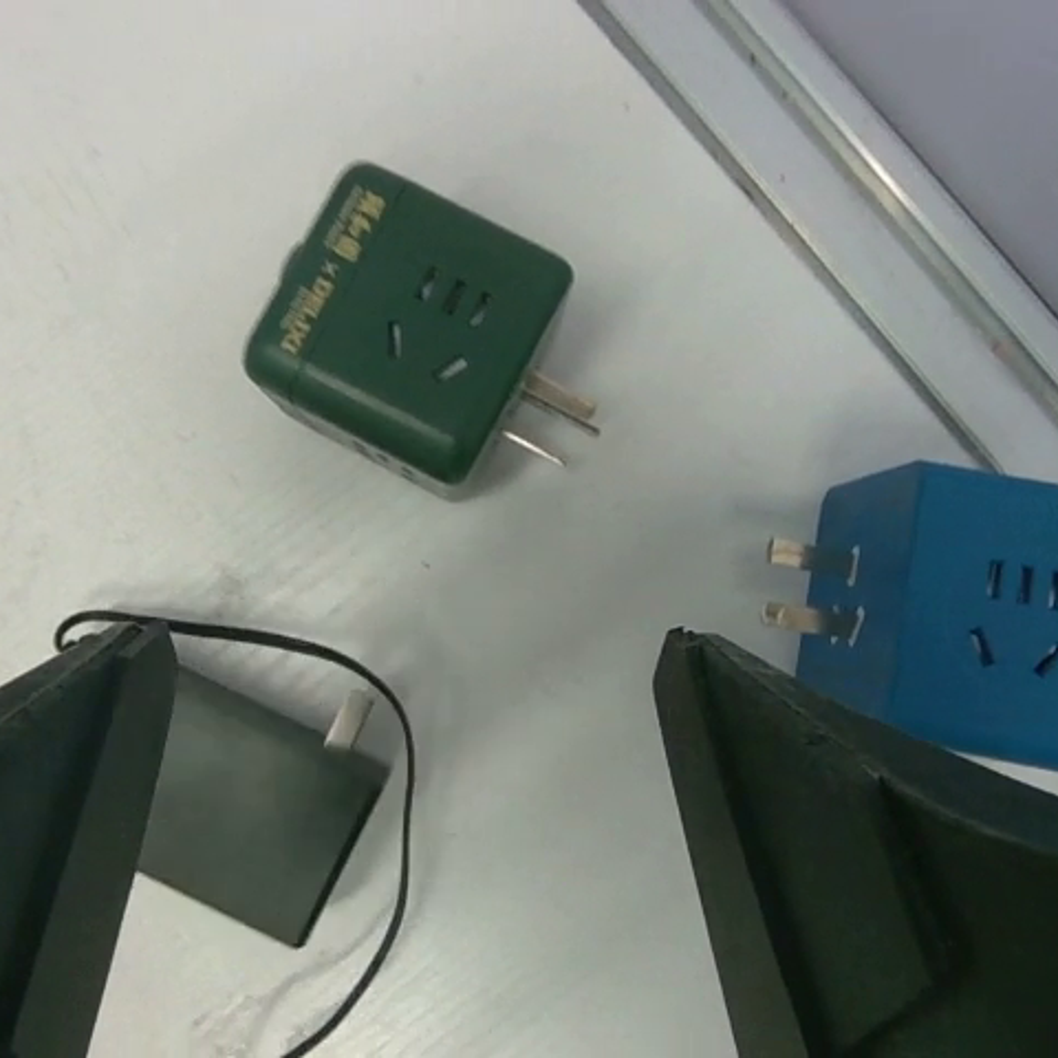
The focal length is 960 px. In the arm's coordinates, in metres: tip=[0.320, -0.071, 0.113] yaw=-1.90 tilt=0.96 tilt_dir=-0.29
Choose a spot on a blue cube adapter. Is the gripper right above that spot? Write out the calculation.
Blue cube adapter: at (1003, 618)
Spot straight below the gripper: (439, 630)
Gap right in the image ≈ 0.119 m
Gap up in the image ≈ 0.005 m
Image right, in the arm's axes = (cos(yaw), sin(yaw)) = (cos(-1.90), sin(-1.90)) = (-0.323, -0.946)
Image up, in the arm's axes = (-sin(yaw), cos(yaw)) = (0.946, -0.323)
Move = gap right × image right + gap up × image up = 0.119 × (-0.323, -0.946) + 0.005 × (0.946, -0.323) = (-0.034, -0.114) m
Target = tip + move = (0.320, -0.071) + (-0.034, -0.114) = (0.286, -0.185) m
Length of the move = √((-0.034)² + (-0.114)²) = 0.119 m
Lined up (within 0.02 m)? 0.119 ≥ 0.02, so no
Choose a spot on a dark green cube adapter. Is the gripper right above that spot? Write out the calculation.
Dark green cube adapter: at (413, 331)
Spot straight below the gripper: (439, 630)
Gap right in the image ≈ -0.003 m
Gap up in the image ≈ 0.065 m
Image right, in the arm's axes = (cos(yaw), sin(yaw)) = (cos(-1.90), sin(-1.90)) = (-0.323, -0.946)
Image up, in the arm's axes = (-sin(yaw), cos(yaw)) = (0.946, -0.323)
Move = gap right × image right + gap up × image up = -0.003 × (-0.323, -0.946) + 0.065 × (0.946, -0.323) = (0.062, -0.018) m
Target = tip + move = (0.320, -0.071) + (0.062, -0.018) = (0.382, -0.089) m
Length of the move = √(0.062² + (-0.018)²) = 0.065 m
Lined up (within 0.02 m)? 0.065 ≥ 0.02, so no
